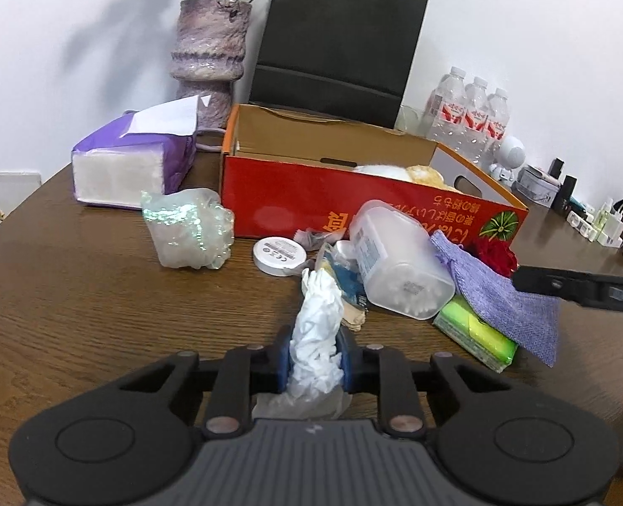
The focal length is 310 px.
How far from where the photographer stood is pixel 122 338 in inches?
6.13

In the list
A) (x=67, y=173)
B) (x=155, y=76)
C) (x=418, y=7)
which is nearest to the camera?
(x=67, y=173)

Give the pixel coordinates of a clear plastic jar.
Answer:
(397,264)

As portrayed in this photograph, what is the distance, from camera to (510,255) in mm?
280

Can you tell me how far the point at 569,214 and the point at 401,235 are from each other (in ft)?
2.47

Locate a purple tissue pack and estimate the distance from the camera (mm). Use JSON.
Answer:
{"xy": [128, 163], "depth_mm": 232}

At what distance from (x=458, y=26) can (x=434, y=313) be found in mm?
638

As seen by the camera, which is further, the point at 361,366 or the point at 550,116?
the point at 550,116

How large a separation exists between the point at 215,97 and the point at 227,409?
529 mm

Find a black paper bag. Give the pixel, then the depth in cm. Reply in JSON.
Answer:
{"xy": [338, 45], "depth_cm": 43.2}

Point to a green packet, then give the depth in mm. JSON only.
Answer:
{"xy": [475, 331], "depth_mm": 192}

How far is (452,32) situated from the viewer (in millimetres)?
497

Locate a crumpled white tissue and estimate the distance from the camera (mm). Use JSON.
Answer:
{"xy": [317, 331], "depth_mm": 129}

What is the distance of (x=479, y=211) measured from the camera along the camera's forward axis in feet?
0.94

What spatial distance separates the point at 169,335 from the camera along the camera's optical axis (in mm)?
167

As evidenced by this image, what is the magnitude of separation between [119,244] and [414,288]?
0.23m

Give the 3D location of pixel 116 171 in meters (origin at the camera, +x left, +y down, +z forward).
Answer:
(0.173, -0.072, 0.233)

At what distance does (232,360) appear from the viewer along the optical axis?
90 mm

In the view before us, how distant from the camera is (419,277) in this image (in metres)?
0.20

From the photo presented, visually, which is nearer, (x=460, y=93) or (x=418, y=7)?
(x=418, y=7)

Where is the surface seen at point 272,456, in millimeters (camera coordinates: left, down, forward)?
(7, 38, 49)

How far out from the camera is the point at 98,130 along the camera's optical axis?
0.24m

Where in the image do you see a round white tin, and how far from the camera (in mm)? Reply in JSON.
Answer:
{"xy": [279, 255], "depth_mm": 238}
